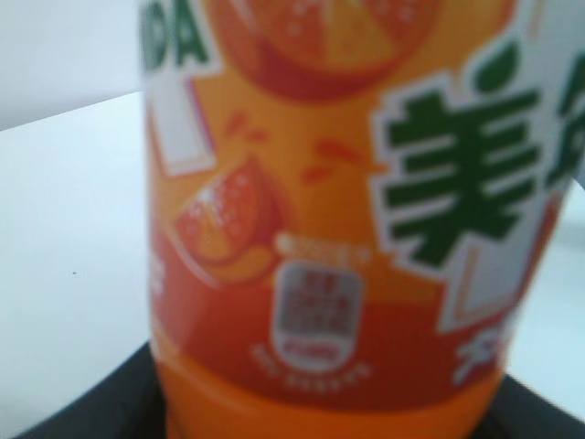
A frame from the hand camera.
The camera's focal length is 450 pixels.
Judging from the image, how far is point (23, 144) from point (19, 150)? Use inches. 0.4 inches
What depth does the camera see point (19, 150) at? Use inches. 15.5 inches
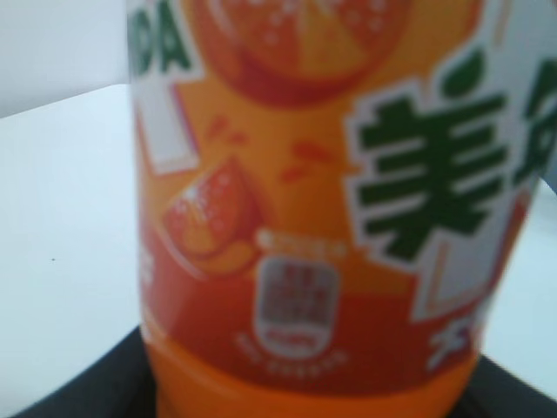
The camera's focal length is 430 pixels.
Judging from the image, how far is point (15, 385) from point (117, 321)? Use inches. 2.2 inches
What depth does the camera see point (78, 259) at? Use inches. 11.1 inches
